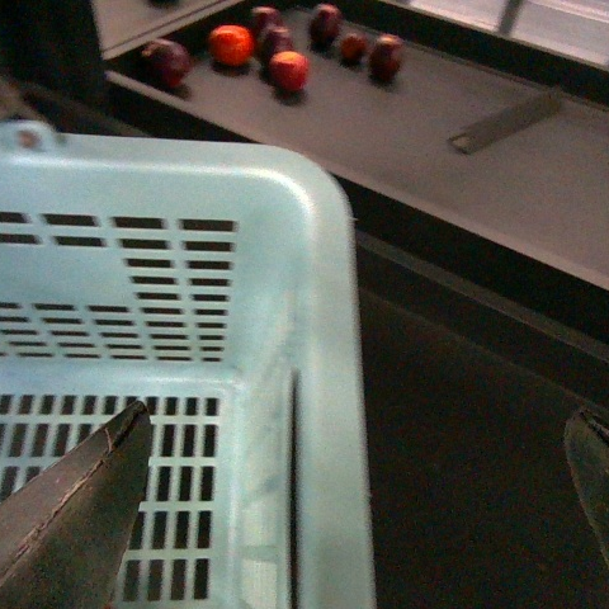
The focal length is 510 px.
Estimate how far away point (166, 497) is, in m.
0.341
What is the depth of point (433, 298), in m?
0.624
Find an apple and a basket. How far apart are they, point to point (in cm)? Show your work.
Apple: pixel (168, 62), depth ≈ 91.8 cm
Basket: pixel (94, 273), depth ≈ 25.8 cm
Difference across the image ≈ 46.2 cm
Depth difference = 91.8 - 25.8 = 66.0 cm
Distance = sqrt(difference across the image^2 + depth difference^2) = sqrt(46.2^2 + 66.0^2) = 80.6 cm
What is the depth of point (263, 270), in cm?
24.3
